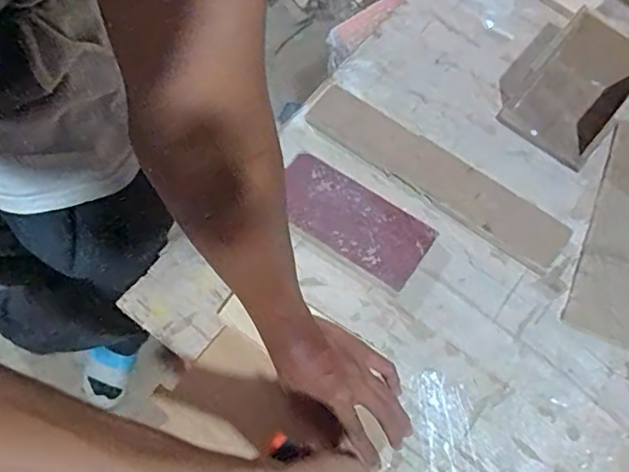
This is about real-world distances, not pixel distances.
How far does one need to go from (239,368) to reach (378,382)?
146mm

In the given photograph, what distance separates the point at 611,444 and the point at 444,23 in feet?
1.887

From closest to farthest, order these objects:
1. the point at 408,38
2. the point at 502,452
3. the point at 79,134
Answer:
the point at 79,134 < the point at 502,452 < the point at 408,38

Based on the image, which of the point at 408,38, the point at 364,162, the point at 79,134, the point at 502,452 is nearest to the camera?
the point at 79,134

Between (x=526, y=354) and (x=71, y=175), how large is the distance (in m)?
0.490

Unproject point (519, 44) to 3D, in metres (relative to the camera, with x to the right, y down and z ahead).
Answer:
(0.282, -0.262, 0.758)

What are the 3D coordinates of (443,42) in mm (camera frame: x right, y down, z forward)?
(179, -266, 764)

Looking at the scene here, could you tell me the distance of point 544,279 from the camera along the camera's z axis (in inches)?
24.53

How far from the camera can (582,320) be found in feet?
1.979

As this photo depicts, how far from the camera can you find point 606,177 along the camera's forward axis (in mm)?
675

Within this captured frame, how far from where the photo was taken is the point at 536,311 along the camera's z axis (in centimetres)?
60.7

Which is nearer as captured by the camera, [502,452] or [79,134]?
[79,134]

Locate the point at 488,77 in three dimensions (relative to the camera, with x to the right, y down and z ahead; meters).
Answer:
(0.234, -0.213, 0.742)

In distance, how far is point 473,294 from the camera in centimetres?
61.3

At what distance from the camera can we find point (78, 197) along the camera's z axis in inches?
19.36

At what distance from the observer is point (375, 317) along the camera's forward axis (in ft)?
1.967

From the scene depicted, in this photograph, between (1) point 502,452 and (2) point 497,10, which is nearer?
(1) point 502,452

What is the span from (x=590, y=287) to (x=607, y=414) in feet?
0.459

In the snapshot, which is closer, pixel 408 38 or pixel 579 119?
pixel 579 119

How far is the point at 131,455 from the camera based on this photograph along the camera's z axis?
0.951 feet

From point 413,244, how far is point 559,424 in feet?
0.793

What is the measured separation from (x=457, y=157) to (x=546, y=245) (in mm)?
146

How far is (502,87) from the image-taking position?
28.77 inches
